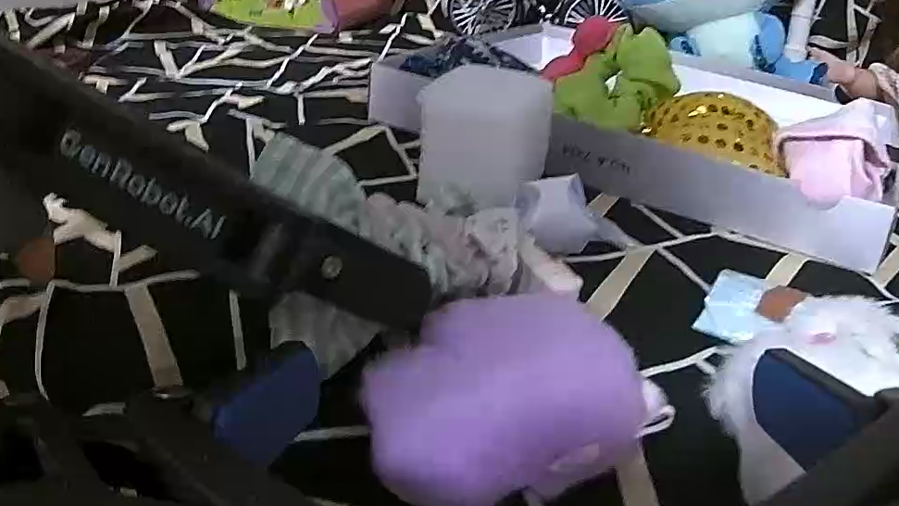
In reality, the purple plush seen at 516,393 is 69 mm wide.
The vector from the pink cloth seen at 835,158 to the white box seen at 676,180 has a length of 84 mm.
